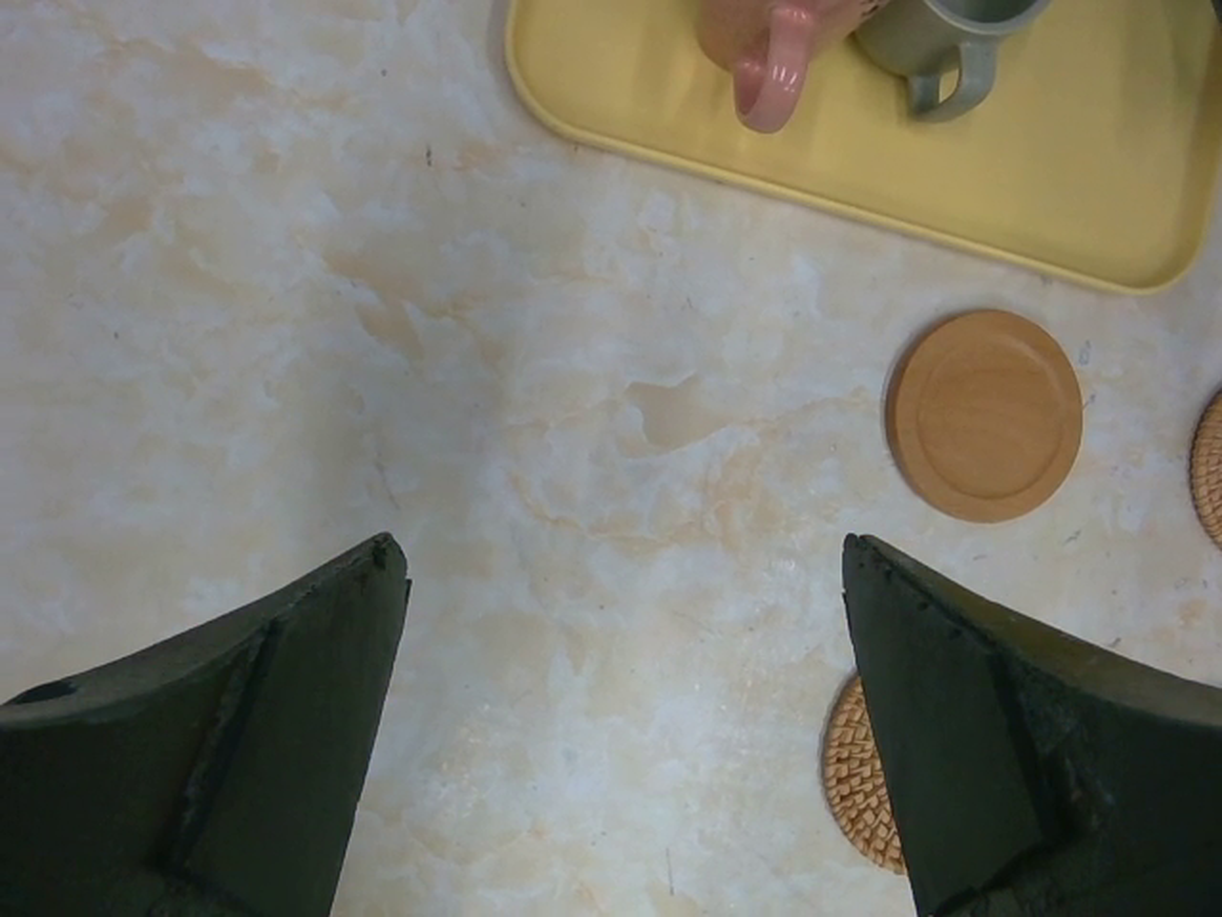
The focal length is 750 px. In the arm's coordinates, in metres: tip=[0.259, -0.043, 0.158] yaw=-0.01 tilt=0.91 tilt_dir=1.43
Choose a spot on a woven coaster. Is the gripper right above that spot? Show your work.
Woven coaster: at (854, 788)
Going straight down, the gripper lands at: (570, 520)
Offset right in the picture ≈ 0.119 m
Offset up in the picture ≈ -0.114 m
Picture right, in the arm's axes = (cos(yaw), sin(yaw)) = (cos(-0.01), sin(-0.01)) = (1.000, -0.010)
Picture up, in the arm's axes = (-sin(yaw), cos(yaw)) = (0.010, 1.000)
Move = offset right · picture right + offset up · picture up = 0.119 · (1.000, -0.010) + (-0.114) · (0.010, 1.000) = (0.118, -0.115) m
Target = tip + move = (0.259, -0.043) + (0.118, -0.115) = (0.377, -0.158) m
Length of the move = √(0.118² + (-0.115)²) = 0.165 m
Lined up (within 0.02 m)? 0.165 ≥ 0.02, so no
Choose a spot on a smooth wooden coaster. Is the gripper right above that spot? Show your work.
Smooth wooden coaster: at (986, 396)
Going straight down, the gripper lands at: (570, 520)
Offset right in the picture ≈ 0.177 m
Offset up in the picture ≈ 0.051 m
Picture right, in the arm's axes = (cos(yaw), sin(yaw)) = (cos(-0.01), sin(-0.01)) = (1.000, -0.010)
Picture up, in the arm's axes = (-sin(yaw), cos(yaw)) = (0.010, 1.000)
Move = offset right · picture right + offset up · picture up = 0.177 · (1.000, -0.010) + 0.051 · (0.010, 1.000) = (0.178, 0.049) m
Target = tip + move = (0.259, -0.043) + (0.178, 0.049) = (0.437, 0.006) m
Length of the move = √(0.178² + 0.049²) = 0.185 m
Lined up (within 0.02 m)? 0.185 ≥ 0.02, so no
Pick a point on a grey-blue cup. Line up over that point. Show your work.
Grey-blue cup: at (923, 39)
Going straight down, the gripper lands at: (570, 520)
Offset right in the picture ≈ 0.125 m
Offset up in the picture ≈ 0.175 m
Picture right, in the arm's axes = (cos(yaw), sin(yaw)) = (cos(-0.01), sin(-0.01)) = (1.000, -0.010)
Picture up, in the arm's axes = (-sin(yaw), cos(yaw)) = (0.010, 1.000)
Move = offset right · picture right + offset up · picture up = 0.125 · (1.000, -0.010) + 0.175 · (0.010, 1.000) = (0.127, 0.174) m
Target = tip + move = (0.259, -0.043) + (0.127, 0.174) = (0.386, 0.131) m
Length of the move = √(0.127² + 0.174²) = 0.215 m
Lined up to begin with (within 0.02 m)? 0.215 ≥ 0.02, so no
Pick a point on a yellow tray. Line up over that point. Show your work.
Yellow tray: at (1079, 176)
Going straight down, the gripper lands at: (570, 520)
Offset right in the picture ≈ 0.223 m
Offset up in the picture ≈ 0.147 m
Picture right, in the arm's axes = (cos(yaw), sin(yaw)) = (cos(-0.01), sin(-0.01)) = (1.000, -0.010)
Picture up, in the arm's axes = (-sin(yaw), cos(yaw)) = (0.010, 1.000)
Move = offset right · picture right + offset up · picture up = 0.223 · (1.000, -0.010) + 0.147 · (0.010, 1.000) = (0.224, 0.145) m
Target = tip + move = (0.259, -0.043) + (0.224, 0.145) = (0.483, 0.102) m
Length of the move = √(0.224² + 0.145²) = 0.267 m
Lined up to begin with (within 0.02 m)? 0.267 ≥ 0.02, so no
